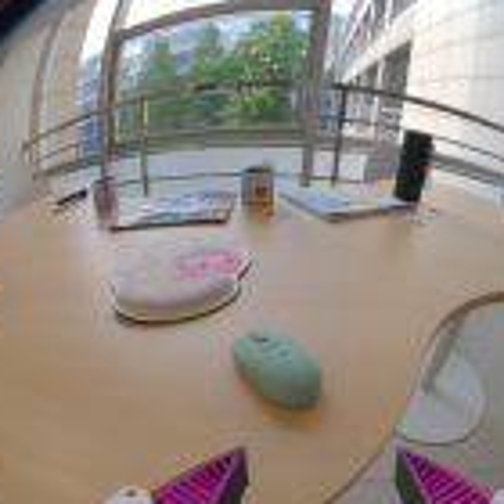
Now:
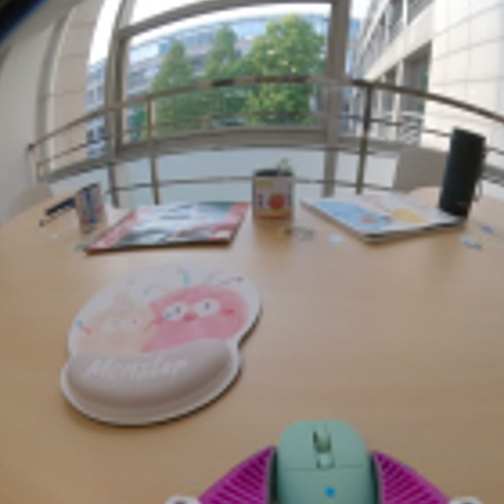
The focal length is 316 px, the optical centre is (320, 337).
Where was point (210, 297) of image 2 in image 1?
[216, 252]
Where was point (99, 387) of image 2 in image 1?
[145, 300]
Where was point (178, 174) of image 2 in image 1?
[165, 171]
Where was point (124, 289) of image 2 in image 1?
[150, 251]
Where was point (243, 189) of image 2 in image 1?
[228, 183]
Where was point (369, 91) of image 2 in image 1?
[343, 94]
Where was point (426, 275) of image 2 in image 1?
[371, 241]
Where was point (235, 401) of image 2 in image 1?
[237, 306]
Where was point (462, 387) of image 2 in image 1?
[386, 302]
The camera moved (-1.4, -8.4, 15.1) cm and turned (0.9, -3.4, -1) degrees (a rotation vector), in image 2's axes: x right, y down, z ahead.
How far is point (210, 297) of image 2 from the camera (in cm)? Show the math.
Same point in image 1: (216, 252)
Lens distortion: too large to triangulate
Depth ≈ 32.9 cm
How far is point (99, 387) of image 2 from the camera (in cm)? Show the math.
Same point in image 1: (145, 300)
Lens distortion: too large to triangulate
Depth ≈ 20.8 cm
